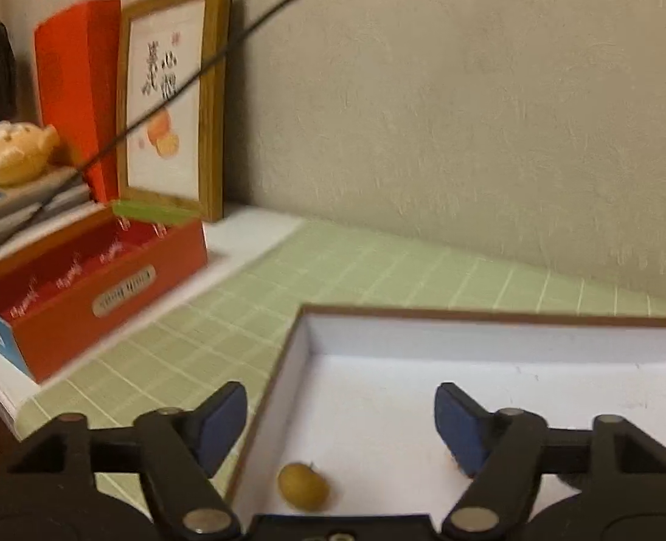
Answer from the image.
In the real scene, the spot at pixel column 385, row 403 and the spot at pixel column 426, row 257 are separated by 8 inches, point to point.
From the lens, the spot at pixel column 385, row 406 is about 11 inches away.
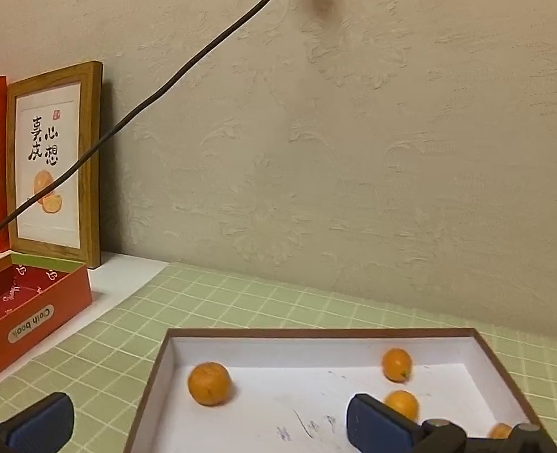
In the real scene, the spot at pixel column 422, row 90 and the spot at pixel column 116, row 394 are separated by 19 inches, point to point.
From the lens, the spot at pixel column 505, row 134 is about 18 inches away.
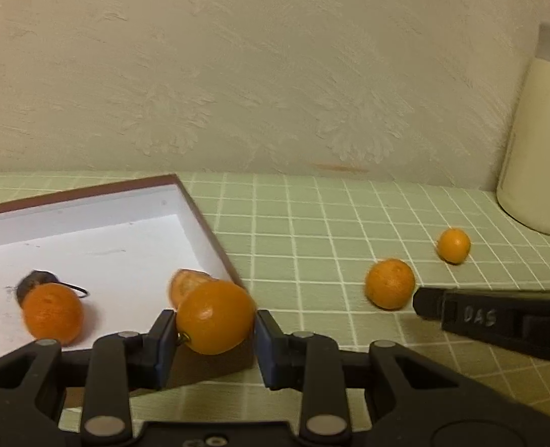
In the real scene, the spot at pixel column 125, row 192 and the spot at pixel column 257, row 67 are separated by 9 inches, point to point.
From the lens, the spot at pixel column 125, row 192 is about 13 inches away.
